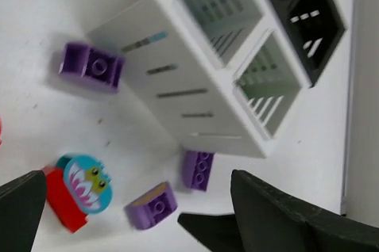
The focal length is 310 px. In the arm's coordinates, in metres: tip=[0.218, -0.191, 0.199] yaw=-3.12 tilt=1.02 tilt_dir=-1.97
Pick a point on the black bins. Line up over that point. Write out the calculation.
Black bins: at (329, 39)
Where the gripper would land: (36, 161)
Offset right in the picture ≈ 0.304 m
Offset up in the picture ≈ 0.139 m
Picture right, in the arm's axes = (cos(yaw), sin(yaw)) = (cos(-3.12), sin(-3.12)) = (-1.000, -0.022)
Picture up, in the arm's axes = (-sin(yaw), cos(yaw)) = (0.022, -1.000)
Move = offset right × picture right + offset up × picture up = 0.304 × (-1.000, -0.022) + 0.139 × (0.022, -1.000) = (-0.301, -0.146) m
Goal = tip + move = (0.218, -0.191) + (-0.301, -0.146) = (-0.083, -0.337) m
Length of the move = √((-0.301)² + (-0.146)²) = 0.335 m
Lined up already (within 0.02 m)? 0.335 ≥ 0.02, so no
